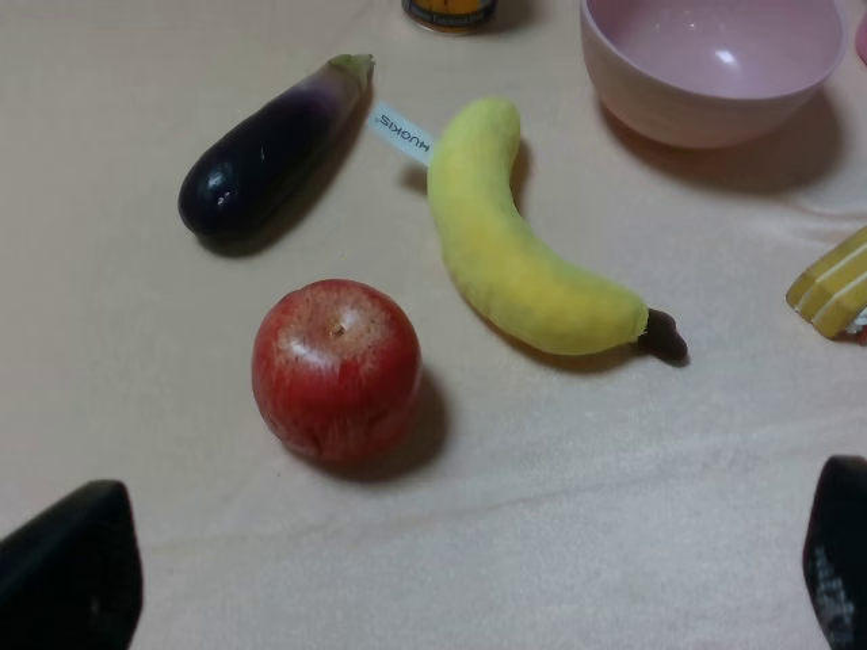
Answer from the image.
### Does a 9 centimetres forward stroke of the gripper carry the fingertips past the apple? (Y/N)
N

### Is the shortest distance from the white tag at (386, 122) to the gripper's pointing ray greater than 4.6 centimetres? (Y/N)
N

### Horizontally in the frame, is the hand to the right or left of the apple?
right

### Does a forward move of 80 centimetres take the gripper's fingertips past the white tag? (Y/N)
Y

